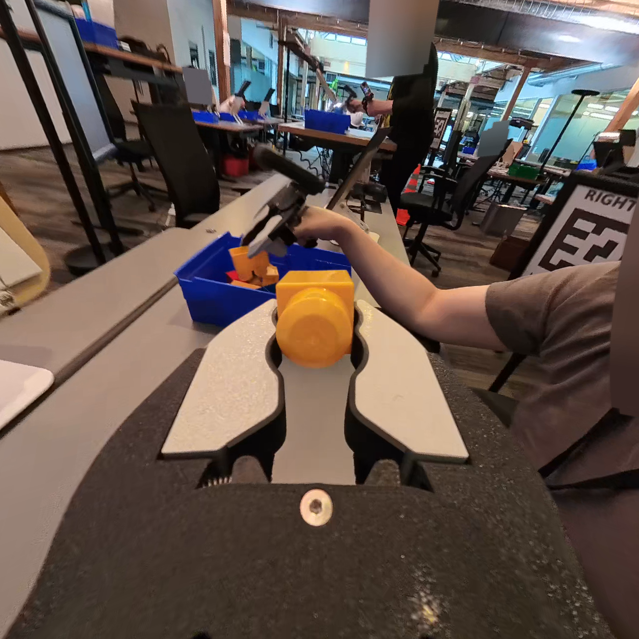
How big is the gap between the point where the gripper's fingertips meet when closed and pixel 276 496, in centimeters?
10.3

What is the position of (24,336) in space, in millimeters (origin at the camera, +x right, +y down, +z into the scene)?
(-450, 27, 409)

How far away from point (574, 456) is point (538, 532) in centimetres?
37.7

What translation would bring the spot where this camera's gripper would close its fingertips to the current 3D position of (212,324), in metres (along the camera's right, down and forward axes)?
(-0.197, 0.018, 0.352)

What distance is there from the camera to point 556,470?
320mm

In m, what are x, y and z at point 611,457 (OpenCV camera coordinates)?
(0.301, 0.142, 0.276)

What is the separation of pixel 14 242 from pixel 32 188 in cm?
386.6

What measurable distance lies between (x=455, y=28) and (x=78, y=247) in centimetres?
601.0

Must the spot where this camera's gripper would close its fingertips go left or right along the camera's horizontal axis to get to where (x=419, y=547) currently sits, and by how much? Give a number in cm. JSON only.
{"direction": "right", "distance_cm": 1.8}

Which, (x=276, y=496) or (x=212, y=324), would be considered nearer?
(x=276, y=496)

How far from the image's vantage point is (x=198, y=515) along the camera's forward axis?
48mm

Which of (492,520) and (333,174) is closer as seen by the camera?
(492,520)

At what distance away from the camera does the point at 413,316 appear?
51.1cm

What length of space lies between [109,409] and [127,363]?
7.9 cm

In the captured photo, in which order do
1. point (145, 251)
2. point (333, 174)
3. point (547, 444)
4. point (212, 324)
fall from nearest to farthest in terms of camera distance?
point (547, 444), point (212, 324), point (145, 251), point (333, 174)

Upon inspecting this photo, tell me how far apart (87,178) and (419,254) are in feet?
9.690

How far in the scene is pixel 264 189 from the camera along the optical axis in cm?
146.6

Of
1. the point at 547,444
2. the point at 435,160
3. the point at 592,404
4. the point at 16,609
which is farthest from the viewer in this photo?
the point at 435,160

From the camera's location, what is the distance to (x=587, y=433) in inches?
11.76

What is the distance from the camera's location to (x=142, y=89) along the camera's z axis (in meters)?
3.451

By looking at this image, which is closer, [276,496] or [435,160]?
[276,496]

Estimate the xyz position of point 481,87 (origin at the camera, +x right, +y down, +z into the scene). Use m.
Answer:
(3.017, -4.331, 4.995)

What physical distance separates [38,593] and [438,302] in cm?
52.1

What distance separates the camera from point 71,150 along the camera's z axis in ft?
13.131

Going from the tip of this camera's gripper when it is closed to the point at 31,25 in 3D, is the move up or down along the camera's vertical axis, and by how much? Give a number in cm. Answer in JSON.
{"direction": "up", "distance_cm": 380.3}

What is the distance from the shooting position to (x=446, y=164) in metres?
1.777

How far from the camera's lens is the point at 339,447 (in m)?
0.348
